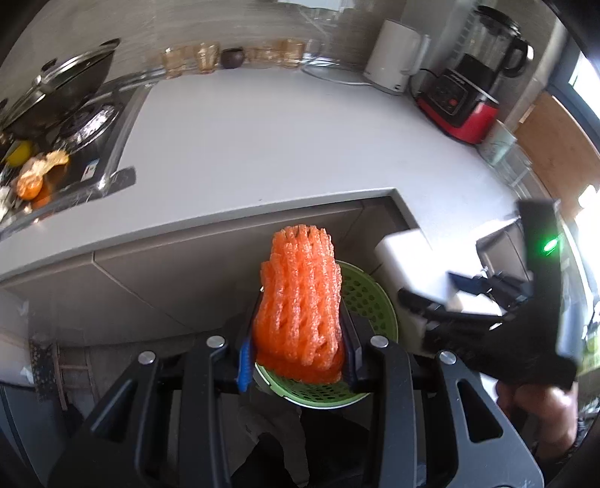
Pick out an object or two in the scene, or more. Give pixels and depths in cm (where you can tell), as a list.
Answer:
- desk [263,150]: 32.0 cm
- green bin [371,304]: 44.2 cm
- red blender [458,100]: 42.3 cm
- small sticker [89,172]
- orange foam net [300,304]
- green light [549,246]

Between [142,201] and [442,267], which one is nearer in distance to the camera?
[442,267]

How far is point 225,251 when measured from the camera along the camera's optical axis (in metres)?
0.349

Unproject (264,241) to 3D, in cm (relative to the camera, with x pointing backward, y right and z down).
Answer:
(-35.9, -4.9, -0.5)

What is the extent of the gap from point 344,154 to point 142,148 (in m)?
0.335

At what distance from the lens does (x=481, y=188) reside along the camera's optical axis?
0.408 metres

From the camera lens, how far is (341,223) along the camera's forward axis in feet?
1.279

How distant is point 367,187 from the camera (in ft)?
1.035

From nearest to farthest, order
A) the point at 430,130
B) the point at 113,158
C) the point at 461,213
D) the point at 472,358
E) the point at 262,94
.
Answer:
the point at 472,358 → the point at 113,158 → the point at 461,213 → the point at 262,94 → the point at 430,130

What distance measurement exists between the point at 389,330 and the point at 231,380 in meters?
0.405

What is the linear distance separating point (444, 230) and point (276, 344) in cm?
33.3

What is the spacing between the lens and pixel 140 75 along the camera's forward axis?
0.425 m

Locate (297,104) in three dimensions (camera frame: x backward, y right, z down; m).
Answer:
(-0.415, 0.003, -0.289)

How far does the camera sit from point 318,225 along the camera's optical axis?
372 millimetres

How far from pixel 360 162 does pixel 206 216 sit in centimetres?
24.7

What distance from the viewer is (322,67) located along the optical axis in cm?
59.9

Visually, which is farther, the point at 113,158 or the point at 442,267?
the point at 113,158

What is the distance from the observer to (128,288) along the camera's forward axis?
0.349 meters
